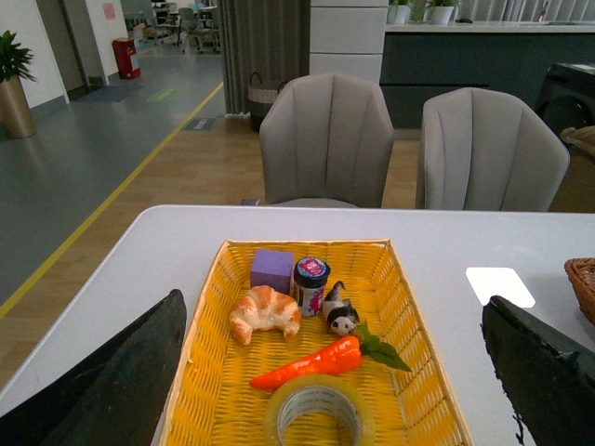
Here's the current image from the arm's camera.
camera to the point at x=82, y=367 distance pls

around 7 centimeters

camera to the point at x=563, y=391 distance pls

around 7 centimeters

camera to the point at x=129, y=295 distance pls

around 60 centimeters

camera to the point at x=526, y=342 distance pls

around 8 centimeters

camera to the point at x=377, y=281 distance pls

around 59 centimeters

camera to the point at x=265, y=170 distance pls

around 120 centimeters

How far does the point at x=526, y=342 sit from the point at x=265, y=170?

around 115 centimeters

